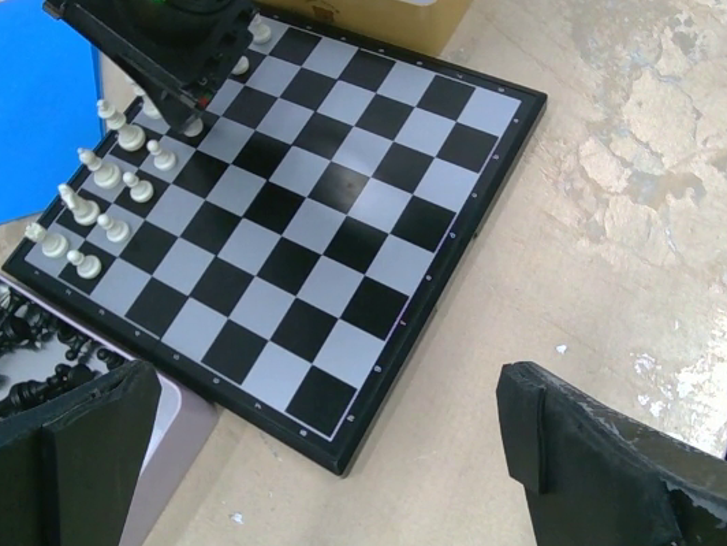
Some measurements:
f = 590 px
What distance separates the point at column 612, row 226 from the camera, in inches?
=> 14.5 inches or so.
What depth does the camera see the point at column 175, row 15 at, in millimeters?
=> Its depth is about 298 millimeters.
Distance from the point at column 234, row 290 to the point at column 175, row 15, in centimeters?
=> They're about 16.1 centimeters apart.
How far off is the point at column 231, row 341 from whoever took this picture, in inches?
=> 14.2 inches, roughly.
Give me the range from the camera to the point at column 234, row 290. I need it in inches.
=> Estimated at 14.7 inches.
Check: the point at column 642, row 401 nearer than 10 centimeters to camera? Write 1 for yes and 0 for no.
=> 0
